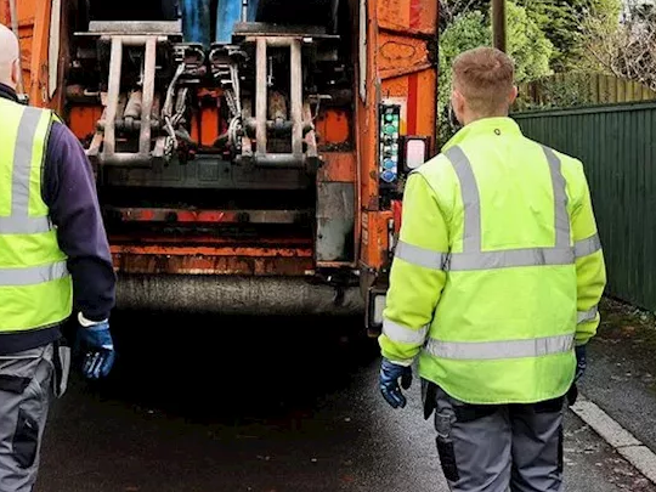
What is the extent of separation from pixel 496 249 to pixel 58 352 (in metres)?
1.37

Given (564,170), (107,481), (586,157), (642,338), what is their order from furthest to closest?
(586,157) > (642,338) > (107,481) > (564,170)

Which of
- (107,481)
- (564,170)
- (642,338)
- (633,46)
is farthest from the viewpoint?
(633,46)

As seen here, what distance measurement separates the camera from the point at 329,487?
194 inches

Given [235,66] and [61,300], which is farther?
[235,66]

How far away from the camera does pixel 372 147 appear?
5.23 meters

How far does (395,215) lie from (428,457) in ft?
3.77

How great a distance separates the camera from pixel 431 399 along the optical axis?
3.29m

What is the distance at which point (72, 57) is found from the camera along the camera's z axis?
570 centimetres

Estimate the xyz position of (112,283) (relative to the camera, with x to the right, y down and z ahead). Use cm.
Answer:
(-66, 11, 344)

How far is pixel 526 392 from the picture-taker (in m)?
3.14

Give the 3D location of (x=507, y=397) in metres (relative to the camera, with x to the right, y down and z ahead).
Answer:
(0.48, 0.41, 3.13)

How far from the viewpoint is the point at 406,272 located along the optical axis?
3145 millimetres

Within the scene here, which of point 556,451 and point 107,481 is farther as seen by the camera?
point 107,481

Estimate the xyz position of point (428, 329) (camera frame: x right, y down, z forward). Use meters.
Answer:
(0.28, 0.23, 3.23)

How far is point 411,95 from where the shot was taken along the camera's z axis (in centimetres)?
618

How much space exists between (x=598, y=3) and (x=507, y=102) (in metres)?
23.2

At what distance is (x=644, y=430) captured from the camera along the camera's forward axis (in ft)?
19.2

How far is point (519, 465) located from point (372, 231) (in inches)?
81.1

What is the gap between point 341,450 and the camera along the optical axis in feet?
18.0

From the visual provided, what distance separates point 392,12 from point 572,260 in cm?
323

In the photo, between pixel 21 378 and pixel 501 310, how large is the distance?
1379 millimetres

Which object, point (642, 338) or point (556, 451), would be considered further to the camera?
point (642, 338)
